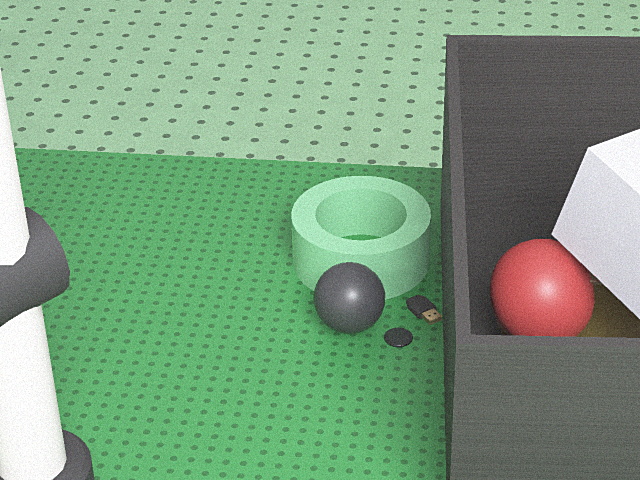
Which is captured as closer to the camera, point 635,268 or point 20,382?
point 20,382

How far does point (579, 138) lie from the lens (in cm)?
125.1

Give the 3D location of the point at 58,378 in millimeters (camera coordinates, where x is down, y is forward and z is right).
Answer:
(106, 1127, -201)

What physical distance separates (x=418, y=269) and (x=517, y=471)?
294 mm

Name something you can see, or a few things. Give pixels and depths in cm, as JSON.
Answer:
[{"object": "coin", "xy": [398, 337], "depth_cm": 115.6}, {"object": "ball", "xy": [349, 298], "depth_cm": 112.7}]

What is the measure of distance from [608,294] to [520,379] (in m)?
0.312

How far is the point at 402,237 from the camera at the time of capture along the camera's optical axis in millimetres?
1187

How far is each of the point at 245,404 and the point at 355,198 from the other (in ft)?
0.779

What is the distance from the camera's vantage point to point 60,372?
44.59 inches

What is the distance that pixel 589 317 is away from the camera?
1096 millimetres

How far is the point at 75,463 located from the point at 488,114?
1.542 ft

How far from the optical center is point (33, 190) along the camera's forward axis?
4.403 feet

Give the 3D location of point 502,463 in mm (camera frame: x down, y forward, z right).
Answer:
(143, 941, 117)

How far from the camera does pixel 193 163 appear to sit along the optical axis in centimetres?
137.4

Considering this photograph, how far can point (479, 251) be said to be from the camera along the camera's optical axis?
1.246 m

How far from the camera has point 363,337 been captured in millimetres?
1160

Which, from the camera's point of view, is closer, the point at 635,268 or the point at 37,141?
the point at 635,268
